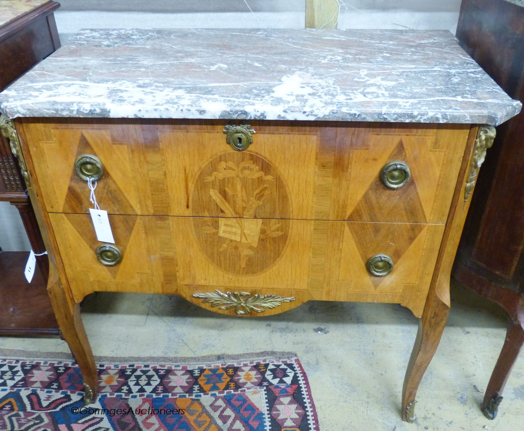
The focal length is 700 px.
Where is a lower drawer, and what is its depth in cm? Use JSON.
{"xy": [250, 260], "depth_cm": 141.8}
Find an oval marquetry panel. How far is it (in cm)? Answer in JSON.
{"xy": [238, 212], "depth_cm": 135.1}
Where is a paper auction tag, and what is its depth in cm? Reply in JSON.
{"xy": [101, 225], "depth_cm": 137.5}
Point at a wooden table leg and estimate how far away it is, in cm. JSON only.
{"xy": [74, 334], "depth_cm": 153.2}
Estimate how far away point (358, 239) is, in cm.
137.1
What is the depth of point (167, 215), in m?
1.37
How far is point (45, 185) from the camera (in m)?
1.34
